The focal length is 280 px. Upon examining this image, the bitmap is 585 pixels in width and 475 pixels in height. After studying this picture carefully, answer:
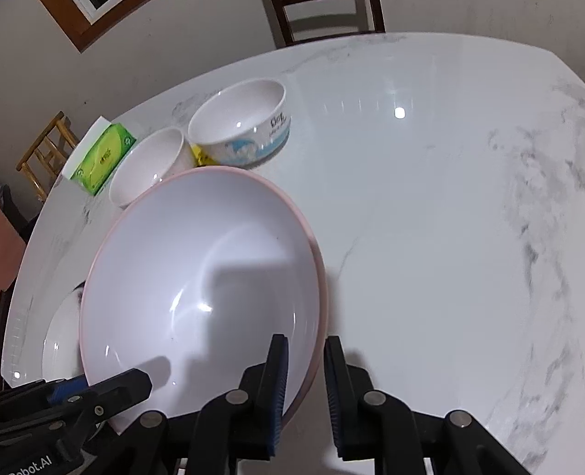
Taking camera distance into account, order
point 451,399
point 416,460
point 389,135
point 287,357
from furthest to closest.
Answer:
point 389,135 > point 451,399 > point 287,357 > point 416,460

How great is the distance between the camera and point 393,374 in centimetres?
16.7

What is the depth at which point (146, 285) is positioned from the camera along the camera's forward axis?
172 mm

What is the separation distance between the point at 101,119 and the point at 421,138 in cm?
52.8

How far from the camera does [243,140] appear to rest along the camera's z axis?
25.3 centimetres

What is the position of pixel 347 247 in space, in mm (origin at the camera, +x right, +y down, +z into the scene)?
(44, 8, 226)

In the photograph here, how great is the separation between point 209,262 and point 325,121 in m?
0.223

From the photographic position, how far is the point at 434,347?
0.550ft

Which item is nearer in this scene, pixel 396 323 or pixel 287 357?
pixel 287 357

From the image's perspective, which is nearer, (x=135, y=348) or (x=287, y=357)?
(x=287, y=357)

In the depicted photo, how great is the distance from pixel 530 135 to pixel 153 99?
72.8 cm

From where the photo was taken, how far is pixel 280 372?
0.087m

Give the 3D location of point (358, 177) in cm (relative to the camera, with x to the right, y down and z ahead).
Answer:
(6.2, -5.8, 25.8)

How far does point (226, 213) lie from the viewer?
16.8 centimetres

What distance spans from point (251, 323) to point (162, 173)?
0.854ft

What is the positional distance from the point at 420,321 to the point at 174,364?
0.574ft

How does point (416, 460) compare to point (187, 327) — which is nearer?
point (416, 460)

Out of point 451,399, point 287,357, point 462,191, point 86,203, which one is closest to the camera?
point 287,357

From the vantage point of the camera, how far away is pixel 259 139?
0.852 ft

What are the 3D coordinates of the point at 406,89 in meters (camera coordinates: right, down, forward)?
(0.144, -0.197, 0.310)

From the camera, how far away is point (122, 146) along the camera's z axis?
44.1 cm

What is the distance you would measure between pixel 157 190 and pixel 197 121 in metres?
0.180

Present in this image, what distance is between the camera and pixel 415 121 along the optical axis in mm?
277
